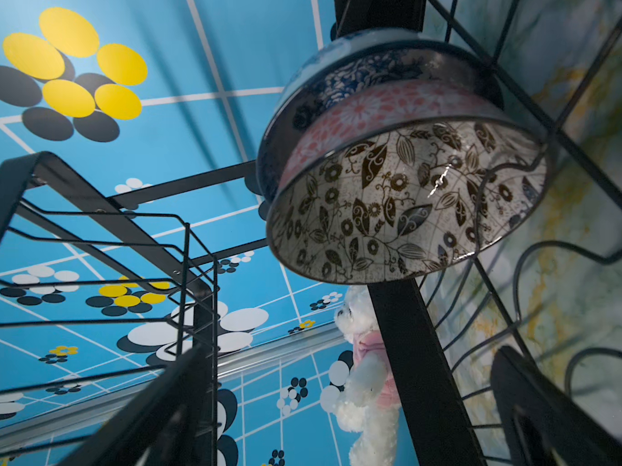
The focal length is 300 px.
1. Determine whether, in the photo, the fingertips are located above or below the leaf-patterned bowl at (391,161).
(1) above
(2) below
(2) below
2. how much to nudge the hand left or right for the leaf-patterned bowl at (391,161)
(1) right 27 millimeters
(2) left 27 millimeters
(1) right 27 millimeters
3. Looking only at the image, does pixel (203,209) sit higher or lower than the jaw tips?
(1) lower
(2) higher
(2) higher
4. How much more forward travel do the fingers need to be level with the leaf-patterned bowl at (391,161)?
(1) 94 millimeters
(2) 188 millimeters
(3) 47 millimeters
(1) 94 millimeters
